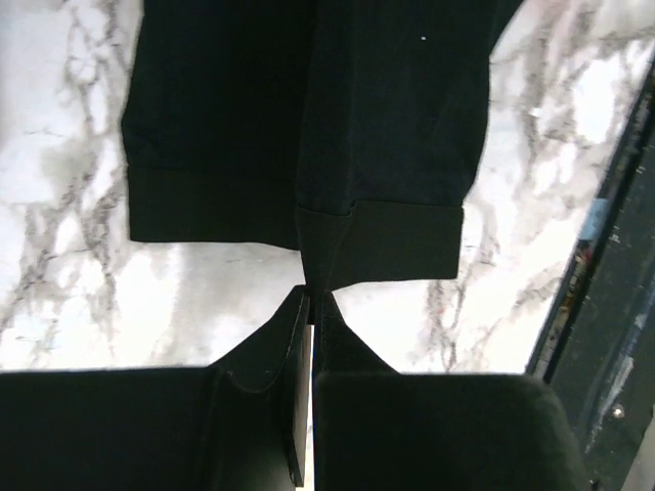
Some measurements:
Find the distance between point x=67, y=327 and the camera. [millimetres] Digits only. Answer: 219
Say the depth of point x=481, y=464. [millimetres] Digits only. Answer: 29
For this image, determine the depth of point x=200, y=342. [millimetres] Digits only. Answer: 240
